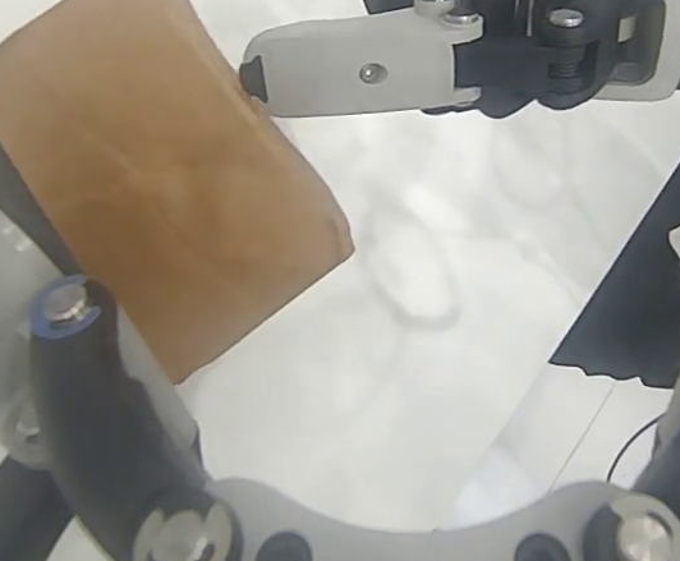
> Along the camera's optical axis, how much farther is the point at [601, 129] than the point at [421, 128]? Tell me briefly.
Roughly 2.8 inches farther from the camera.
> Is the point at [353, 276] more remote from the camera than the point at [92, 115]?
Yes
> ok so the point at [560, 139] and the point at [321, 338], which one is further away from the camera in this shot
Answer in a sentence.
The point at [560, 139], it's more distant.
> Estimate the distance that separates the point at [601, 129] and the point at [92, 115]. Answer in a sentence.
The distance is about 12.9 inches.
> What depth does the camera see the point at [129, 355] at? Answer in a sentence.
It's roughly 3.4 inches from the lens.
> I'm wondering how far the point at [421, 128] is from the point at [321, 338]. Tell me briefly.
Close to 4.4 inches.
